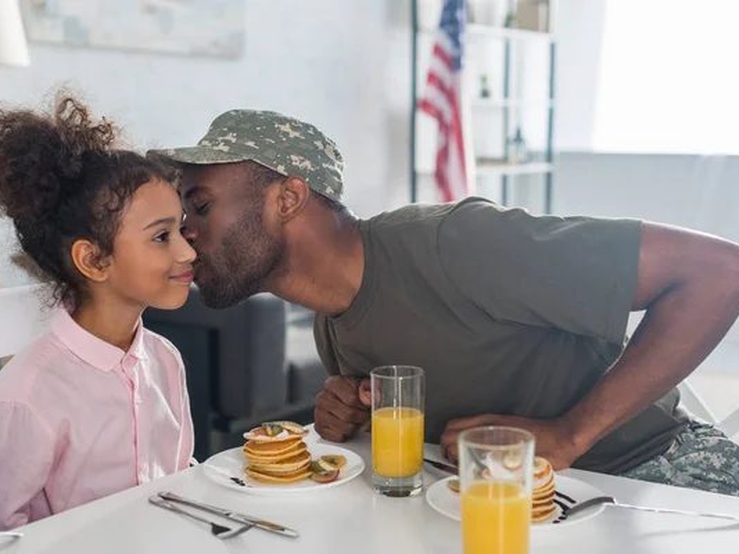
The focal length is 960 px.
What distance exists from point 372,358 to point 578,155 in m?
4.77

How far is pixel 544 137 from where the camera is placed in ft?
20.6

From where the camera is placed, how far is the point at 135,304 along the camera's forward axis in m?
1.57

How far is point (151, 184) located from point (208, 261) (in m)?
0.16

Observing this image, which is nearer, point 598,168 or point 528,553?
point 528,553

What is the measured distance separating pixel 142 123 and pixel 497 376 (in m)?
2.62

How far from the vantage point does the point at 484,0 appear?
5.48m

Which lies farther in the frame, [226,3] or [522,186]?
[522,186]

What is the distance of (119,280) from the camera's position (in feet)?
5.04

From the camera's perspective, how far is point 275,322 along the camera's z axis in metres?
3.19

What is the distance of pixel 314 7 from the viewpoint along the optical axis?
4.60 meters

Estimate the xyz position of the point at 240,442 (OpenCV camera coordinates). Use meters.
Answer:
(-0.43, 0.56, 3.23)

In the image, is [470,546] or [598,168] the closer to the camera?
[470,546]

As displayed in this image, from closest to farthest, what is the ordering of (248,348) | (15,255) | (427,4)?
(15,255)
(248,348)
(427,4)

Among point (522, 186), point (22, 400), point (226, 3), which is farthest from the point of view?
point (522, 186)

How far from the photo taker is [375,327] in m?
1.54

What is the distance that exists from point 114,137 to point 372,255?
19.3 inches

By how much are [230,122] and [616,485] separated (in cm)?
84

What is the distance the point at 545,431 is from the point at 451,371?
0.20 meters

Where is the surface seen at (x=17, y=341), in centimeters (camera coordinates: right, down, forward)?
(-76, 14, 207)

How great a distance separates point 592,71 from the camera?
601 centimetres

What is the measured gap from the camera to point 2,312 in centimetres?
205

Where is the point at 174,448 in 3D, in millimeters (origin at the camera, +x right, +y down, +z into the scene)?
(-329, 288, 1612)
